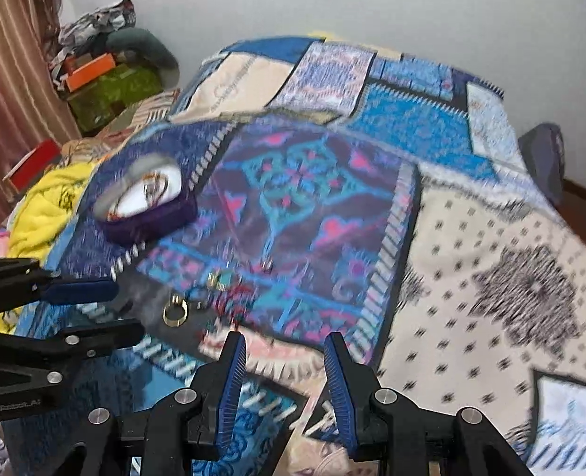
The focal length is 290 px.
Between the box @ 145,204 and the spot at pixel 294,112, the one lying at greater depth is the spot at pixel 294,112.
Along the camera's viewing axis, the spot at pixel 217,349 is 172 millimetres out.
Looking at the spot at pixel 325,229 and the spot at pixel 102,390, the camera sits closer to the spot at pixel 102,390.
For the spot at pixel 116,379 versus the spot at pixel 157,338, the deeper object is the spot at pixel 157,338.
